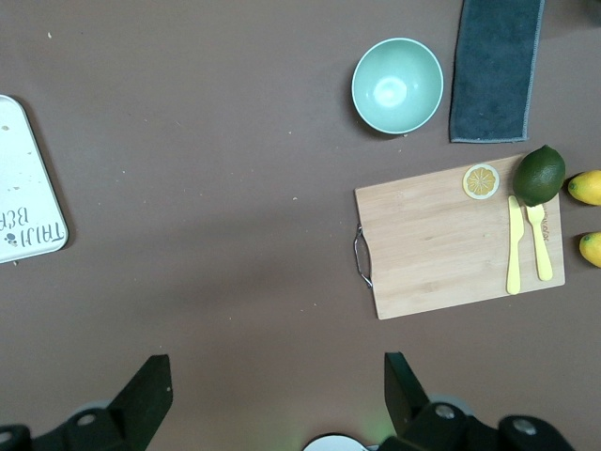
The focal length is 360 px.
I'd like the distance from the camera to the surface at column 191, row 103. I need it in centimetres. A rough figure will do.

58 centimetres.

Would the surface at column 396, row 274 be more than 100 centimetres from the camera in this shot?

No.

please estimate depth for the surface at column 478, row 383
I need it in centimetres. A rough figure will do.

67 centimetres.

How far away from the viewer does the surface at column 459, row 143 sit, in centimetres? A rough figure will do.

59 centimetres.

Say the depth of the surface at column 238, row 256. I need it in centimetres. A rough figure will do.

63 centimetres.

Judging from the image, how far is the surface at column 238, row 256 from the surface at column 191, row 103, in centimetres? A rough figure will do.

26 centimetres.

